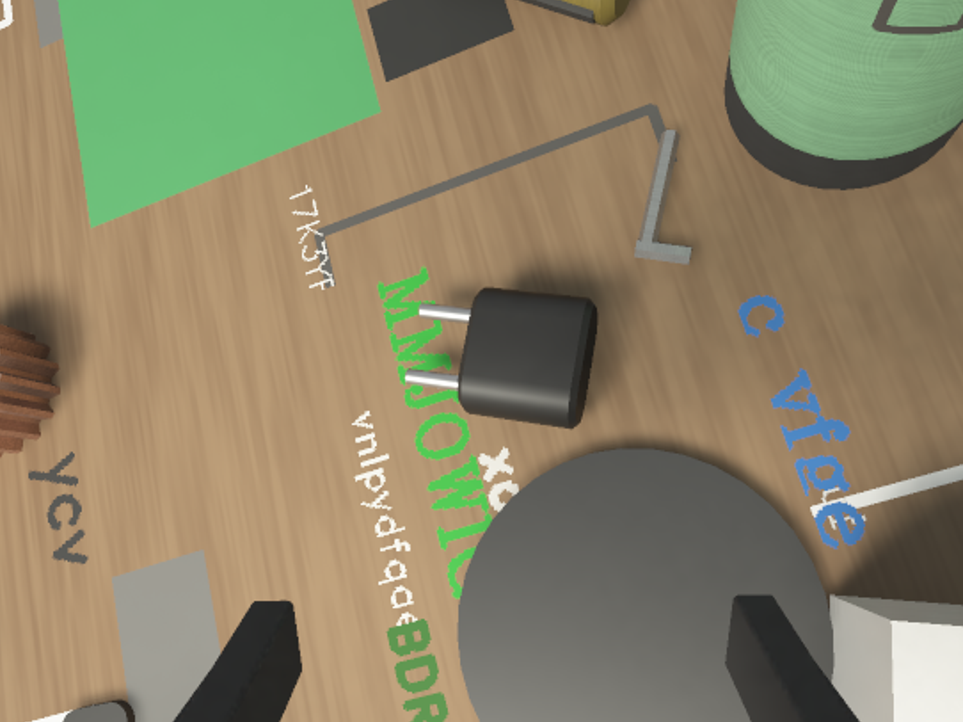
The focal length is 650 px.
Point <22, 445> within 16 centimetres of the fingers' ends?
No.
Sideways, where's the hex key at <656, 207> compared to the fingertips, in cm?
Probably 4.0 centimetres to the right.
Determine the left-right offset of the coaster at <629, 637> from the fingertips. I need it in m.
Estimate: 0.029 metres to the right.
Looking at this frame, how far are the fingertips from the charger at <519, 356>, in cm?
Distance is 8.2 centimetres.
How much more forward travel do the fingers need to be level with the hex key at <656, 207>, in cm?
That'd be 10.7 centimetres.
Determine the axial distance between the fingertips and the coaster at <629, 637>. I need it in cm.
5.5 centimetres from the fingertips.
